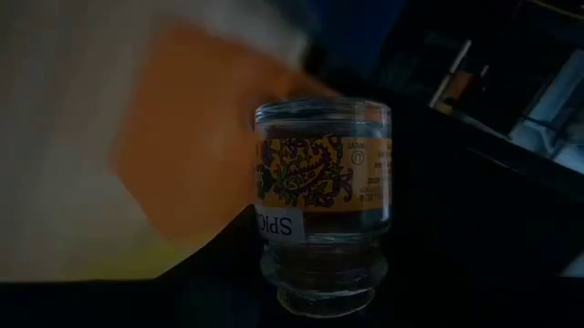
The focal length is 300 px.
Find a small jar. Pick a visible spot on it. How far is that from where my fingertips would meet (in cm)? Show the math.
Where the fingertips would meet: at (322, 216), depth ≈ 10.9 cm
Small jar: at (323, 171), depth ≈ 7.9 cm
Forward = object depth - fingertip depth = 7.9 - 10.9 = -3.0 cm
Right of the fingertips ≈ -0.3 cm
Down from the fingertips ≈ -1.7 cm
Distance = sqrt(forward^2 + right^2 + down^2) = sqrt((-3.0)^2 + (-0.3)^2 + (-1.7)^2) = 3.5 cm
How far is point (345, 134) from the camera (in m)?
0.079
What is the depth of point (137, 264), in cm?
26.1
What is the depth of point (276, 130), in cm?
8.2
